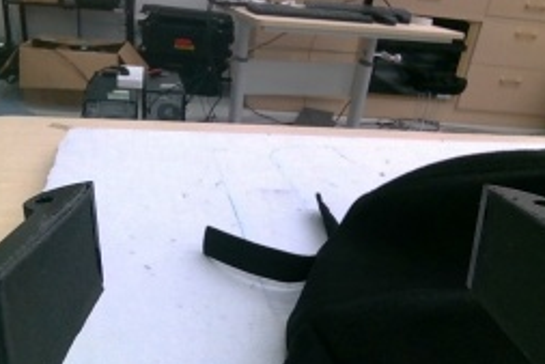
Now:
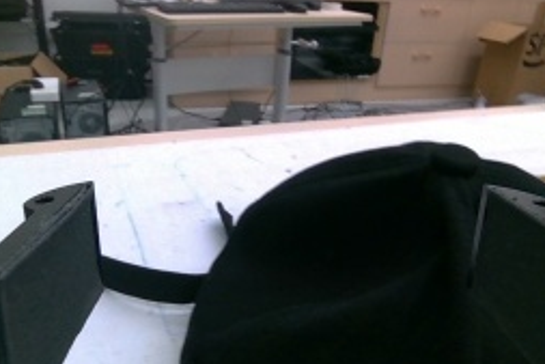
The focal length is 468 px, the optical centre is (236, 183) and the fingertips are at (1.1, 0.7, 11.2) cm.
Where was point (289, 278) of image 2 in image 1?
[405, 268]
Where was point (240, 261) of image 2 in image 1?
[354, 246]
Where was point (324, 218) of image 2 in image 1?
[449, 213]
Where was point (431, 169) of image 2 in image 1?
out of view
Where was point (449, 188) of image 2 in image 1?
out of view
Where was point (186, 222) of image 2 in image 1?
[283, 209]
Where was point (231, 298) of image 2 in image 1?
[343, 279]
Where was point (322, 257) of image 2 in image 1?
[442, 251]
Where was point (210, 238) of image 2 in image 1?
[306, 226]
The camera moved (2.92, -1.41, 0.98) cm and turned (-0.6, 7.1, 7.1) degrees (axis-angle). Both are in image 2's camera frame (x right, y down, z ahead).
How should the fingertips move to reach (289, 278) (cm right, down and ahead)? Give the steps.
Match in image 1: (405, 268)
Lens distortion: small
Corrected for the turn = (405, 268) rotated by (0.6, -7.1, -7.1) degrees = (350, 243)
Shift in x = 350 - 289 = 61 px
Pixels from centre = 350 - 236 = 114 px
Depth = (focal length × move right - pixels from centre × move ahead) / shift = (468 × 2.92 - 114 × 0.98) / 61 = (1366.56 - 111.72) / 61 = 1254.84 / 61 = 20.6 cm
Right of the camera = (x - centre x) × depth / focal length = (289 - 236) × 20.6 / 468 = 2.3 cm
Down from the camera = (y - centre y) × depth / focal length = (278 - 183) × 20.6 / 468 = 4.2 cm
Offset = (right, down, depth) - fingertips = (2.3, 4.2, 20.6) - (1.1, 0.7, 11.2) = (1.2, 3.5, 9.4) cm
Between the fingers? no
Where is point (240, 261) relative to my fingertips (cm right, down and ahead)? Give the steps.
Match in image 1: (354, 246)
Lens distortion: small
Corrected for the turn = (354, 246) rotated by (0.6, -7.1, -7.1) degrees = (300, 228)
Shift in x = 300 - 240 = 60 px
Pixels from centre = 300 - 236 = 64 px
Depth = (focal length × move right - pixels from centre × move ahead) / shift = (468 × 2.92 - 64 × 0.98) / 60 = (1366.56 - 62.72) / 60 = 1303.84 / 60 = 21.7 cm
Right of the camera = (x - centre x) × depth / focal length = (240 - 236) × 21.7 / 468 = 0.2 cm
Down from the camera = (y - centre y) × depth / focal length = (261 - 183) × 21.7 / 468 = 3.6 cm
Offset = (right, down, depth) - fingertips = (0.2, 3.6, 21.7) - (1.1, 0.7, 11.2) = (-0.9, 2.9, 10.5) cm
Between the fingers? no
